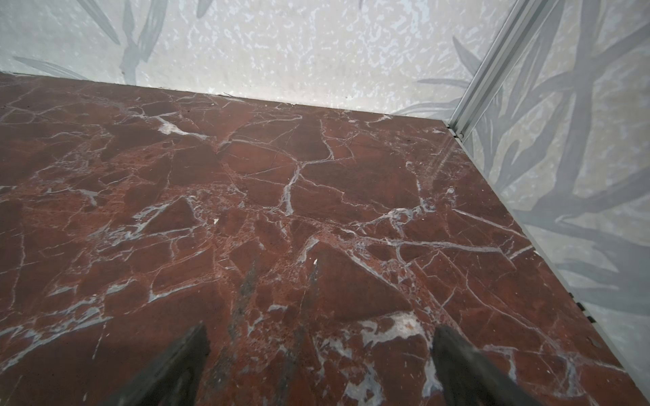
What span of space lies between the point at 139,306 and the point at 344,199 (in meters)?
0.201

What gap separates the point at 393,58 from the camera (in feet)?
1.273

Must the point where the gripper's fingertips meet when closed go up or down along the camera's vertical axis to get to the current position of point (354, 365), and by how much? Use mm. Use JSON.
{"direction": "down", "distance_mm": 55}

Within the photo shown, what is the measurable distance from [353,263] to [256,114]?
0.853ft

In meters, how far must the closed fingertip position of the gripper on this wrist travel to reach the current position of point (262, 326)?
0.089

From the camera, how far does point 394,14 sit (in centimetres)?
34.8

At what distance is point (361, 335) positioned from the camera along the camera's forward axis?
0.173 m

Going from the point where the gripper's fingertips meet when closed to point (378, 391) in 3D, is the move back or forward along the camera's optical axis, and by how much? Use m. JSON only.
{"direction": "forward", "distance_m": 0.058}

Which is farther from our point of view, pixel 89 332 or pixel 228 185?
pixel 228 185

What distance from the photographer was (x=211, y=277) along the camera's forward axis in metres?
0.186

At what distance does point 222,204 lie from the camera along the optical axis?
9.22 inches

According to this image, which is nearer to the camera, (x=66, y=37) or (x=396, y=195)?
(x=396, y=195)

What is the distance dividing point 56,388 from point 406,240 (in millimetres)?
274

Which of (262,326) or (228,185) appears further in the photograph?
(228,185)

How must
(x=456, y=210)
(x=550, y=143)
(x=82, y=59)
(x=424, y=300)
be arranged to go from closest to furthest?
(x=424, y=300) → (x=456, y=210) → (x=550, y=143) → (x=82, y=59)

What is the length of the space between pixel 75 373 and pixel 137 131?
25.0 centimetres

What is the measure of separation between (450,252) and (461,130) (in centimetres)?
31.1

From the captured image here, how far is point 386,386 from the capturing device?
0.506 feet

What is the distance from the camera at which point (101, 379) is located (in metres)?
0.139

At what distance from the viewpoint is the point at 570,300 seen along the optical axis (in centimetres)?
21.7

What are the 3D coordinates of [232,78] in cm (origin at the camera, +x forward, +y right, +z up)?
(39.6, -14.6, 20.5)

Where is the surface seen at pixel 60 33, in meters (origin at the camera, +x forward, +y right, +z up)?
(0.342, -0.383, 0.241)

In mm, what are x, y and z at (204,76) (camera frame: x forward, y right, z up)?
(391, -191, 205)

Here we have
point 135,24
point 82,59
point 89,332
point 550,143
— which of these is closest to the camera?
point 89,332

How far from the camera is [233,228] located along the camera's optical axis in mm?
219

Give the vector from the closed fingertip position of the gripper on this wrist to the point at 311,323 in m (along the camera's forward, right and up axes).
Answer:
(0.079, -0.003, -0.034)
